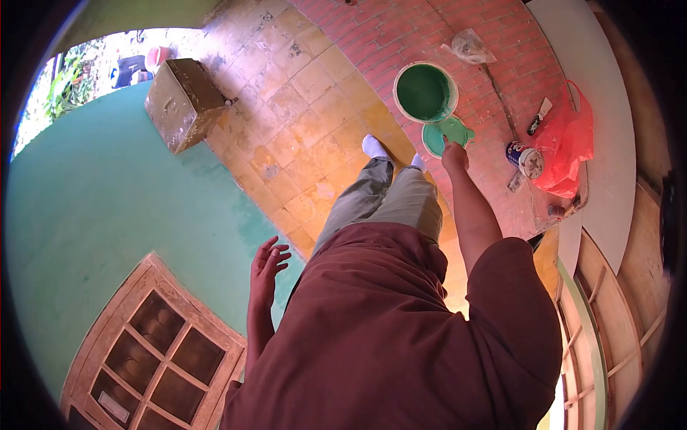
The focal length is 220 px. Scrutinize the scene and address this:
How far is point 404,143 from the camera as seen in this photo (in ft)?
3.602

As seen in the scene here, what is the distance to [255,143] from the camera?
1327mm

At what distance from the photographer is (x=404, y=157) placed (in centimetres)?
113.7

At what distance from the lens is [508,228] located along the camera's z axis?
81.6 cm

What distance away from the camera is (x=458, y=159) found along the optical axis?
0.499 meters

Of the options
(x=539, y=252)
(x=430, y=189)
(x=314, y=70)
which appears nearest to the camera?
(x=430, y=189)

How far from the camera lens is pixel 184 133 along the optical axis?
1004 millimetres

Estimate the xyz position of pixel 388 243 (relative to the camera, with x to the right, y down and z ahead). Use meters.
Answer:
(0.096, 0.036, 0.435)

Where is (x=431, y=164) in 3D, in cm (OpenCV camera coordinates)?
(34.6, -23.3, 77.0)

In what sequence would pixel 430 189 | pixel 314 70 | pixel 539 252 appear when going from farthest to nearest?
pixel 539 252 → pixel 314 70 → pixel 430 189

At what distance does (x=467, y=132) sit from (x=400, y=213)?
1.523 feet

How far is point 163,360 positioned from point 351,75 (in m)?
1.721

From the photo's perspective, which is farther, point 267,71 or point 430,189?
point 267,71

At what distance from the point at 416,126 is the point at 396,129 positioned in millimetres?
400

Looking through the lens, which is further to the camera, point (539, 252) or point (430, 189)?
point (539, 252)

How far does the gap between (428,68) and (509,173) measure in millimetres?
612

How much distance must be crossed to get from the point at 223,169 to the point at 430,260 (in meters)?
1.537

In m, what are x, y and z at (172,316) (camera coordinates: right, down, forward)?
(-0.879, 0.472, 0.817)

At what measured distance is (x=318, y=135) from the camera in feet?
3.957

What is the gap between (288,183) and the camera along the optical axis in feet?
4.694

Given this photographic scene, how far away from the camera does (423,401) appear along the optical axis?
12.6cm

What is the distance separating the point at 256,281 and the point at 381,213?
1.142 feet
